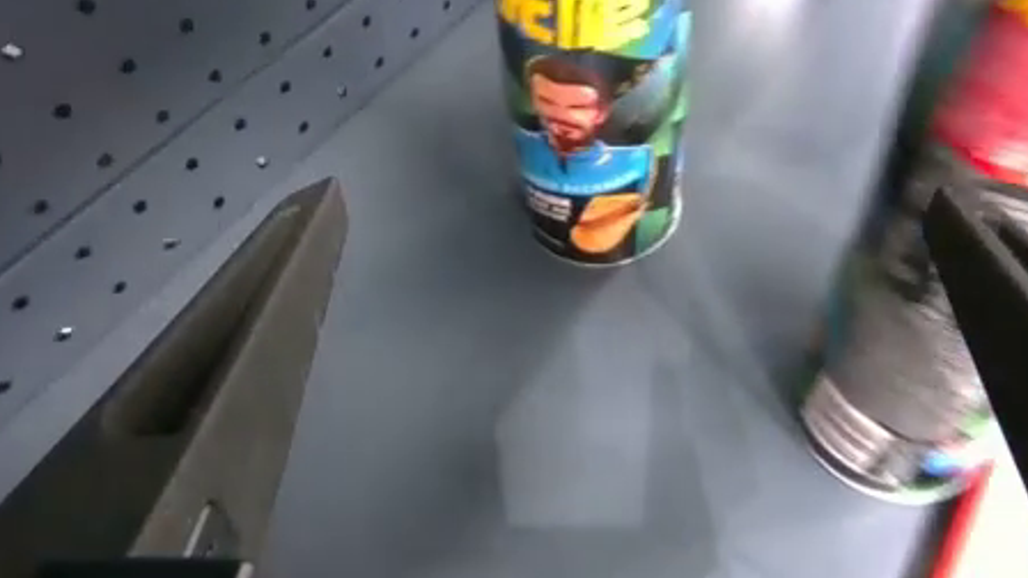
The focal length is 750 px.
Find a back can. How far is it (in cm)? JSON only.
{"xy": [590, 47], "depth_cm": 20.9}
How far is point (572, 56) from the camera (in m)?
0.212
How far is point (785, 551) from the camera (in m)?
0.220
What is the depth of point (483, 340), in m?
0.273
